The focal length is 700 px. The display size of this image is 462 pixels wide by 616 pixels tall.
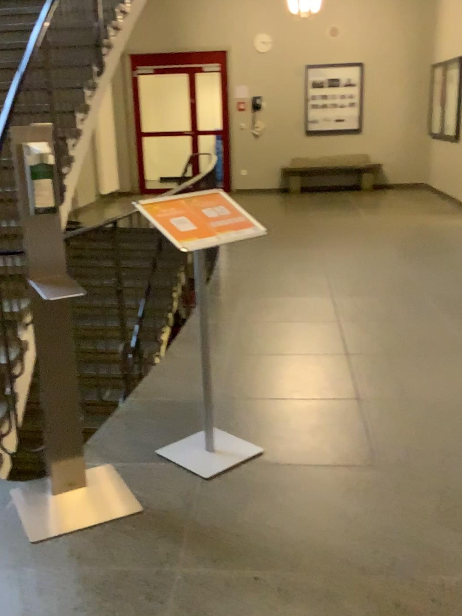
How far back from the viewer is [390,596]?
2.03 m

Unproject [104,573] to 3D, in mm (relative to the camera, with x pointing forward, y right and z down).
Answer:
(2162, -389, 818)

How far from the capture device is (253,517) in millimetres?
2461

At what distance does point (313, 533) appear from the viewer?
7.71 feet

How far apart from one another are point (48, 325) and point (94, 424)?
30.5 inches

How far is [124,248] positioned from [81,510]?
1473 millimetres

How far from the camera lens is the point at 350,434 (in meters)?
3.07

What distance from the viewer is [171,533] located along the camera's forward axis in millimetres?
2365

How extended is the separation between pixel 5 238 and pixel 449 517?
197cm

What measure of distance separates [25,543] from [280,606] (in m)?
0.89

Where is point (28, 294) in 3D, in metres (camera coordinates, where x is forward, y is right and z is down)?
(2.59, -0.75, -0.05)

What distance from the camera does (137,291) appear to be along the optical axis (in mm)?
3701

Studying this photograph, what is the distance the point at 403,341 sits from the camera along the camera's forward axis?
4.23 meters

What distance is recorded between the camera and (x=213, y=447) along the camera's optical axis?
2.98 metres

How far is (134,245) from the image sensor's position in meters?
3.64

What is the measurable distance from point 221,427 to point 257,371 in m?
0.70

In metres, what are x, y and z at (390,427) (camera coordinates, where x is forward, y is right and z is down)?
(3.12, 0.71, 0.53)
